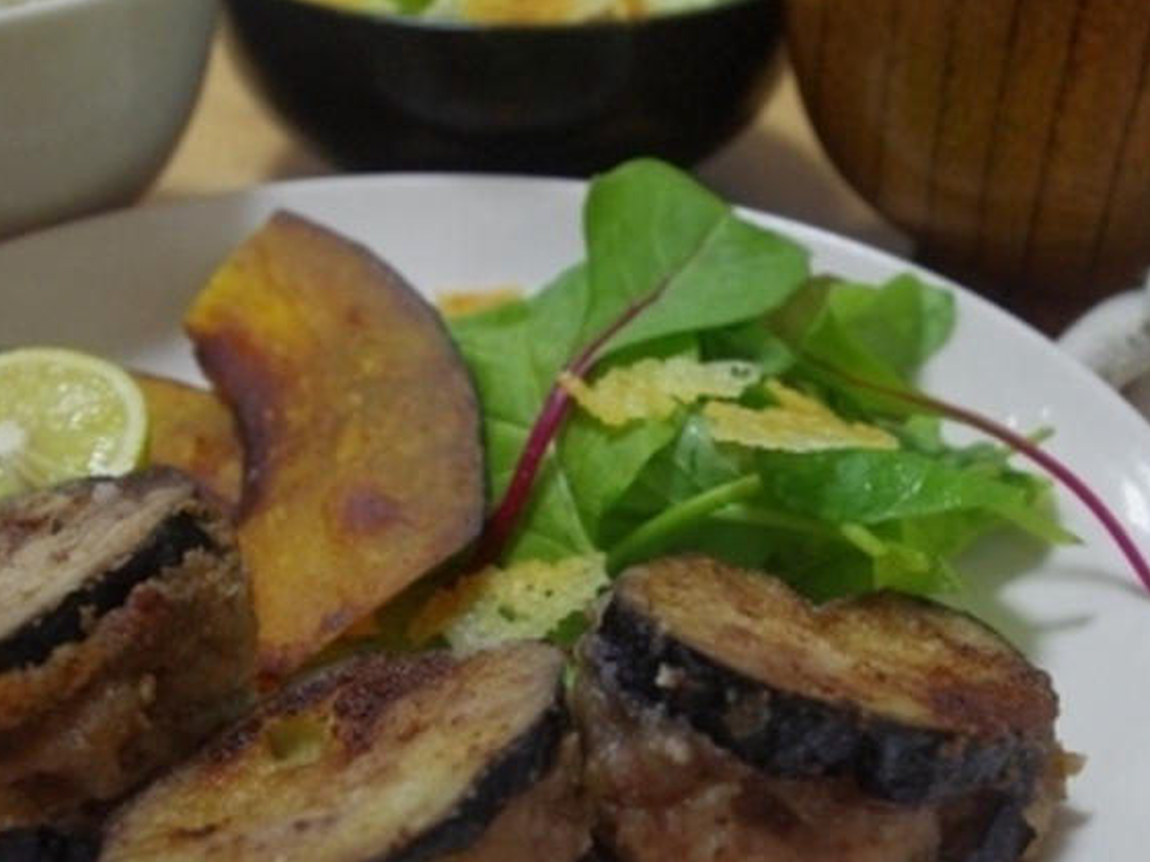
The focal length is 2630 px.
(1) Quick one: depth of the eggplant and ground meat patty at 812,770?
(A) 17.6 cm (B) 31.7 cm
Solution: B
